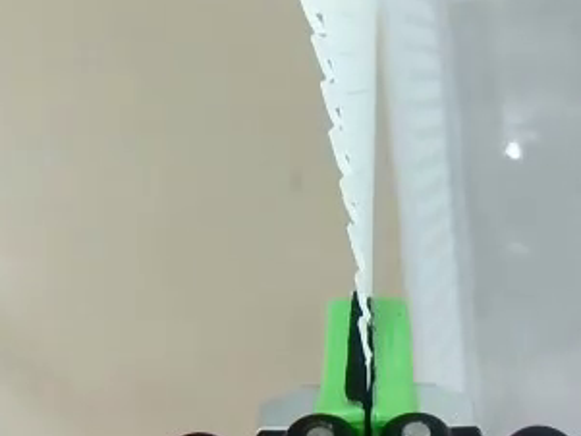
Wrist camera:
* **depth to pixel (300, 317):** 14.6 inches
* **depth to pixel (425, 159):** 11.2 inches
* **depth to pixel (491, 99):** 12.4 inches
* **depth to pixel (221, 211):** 14.8 inches
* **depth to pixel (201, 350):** 15.5 inches
